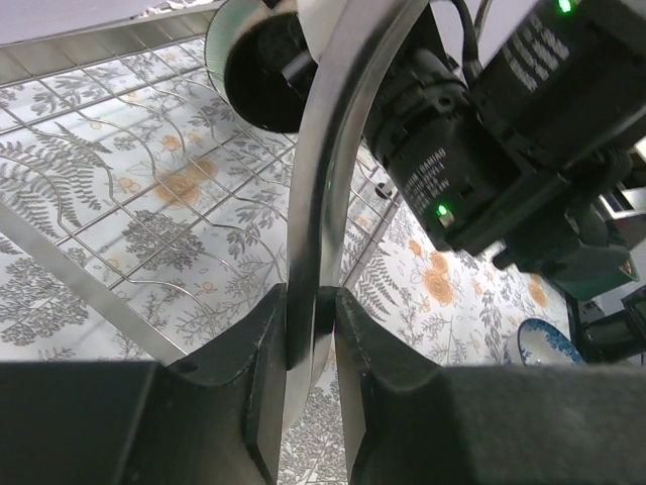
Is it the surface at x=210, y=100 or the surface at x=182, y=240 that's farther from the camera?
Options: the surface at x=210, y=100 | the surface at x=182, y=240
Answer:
the surface at x=210, y=100
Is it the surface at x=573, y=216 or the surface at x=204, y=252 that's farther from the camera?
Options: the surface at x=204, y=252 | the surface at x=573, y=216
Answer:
the surface at x=204, y=252
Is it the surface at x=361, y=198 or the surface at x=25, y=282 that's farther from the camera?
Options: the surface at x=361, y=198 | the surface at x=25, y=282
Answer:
the surface at x=361, y=198
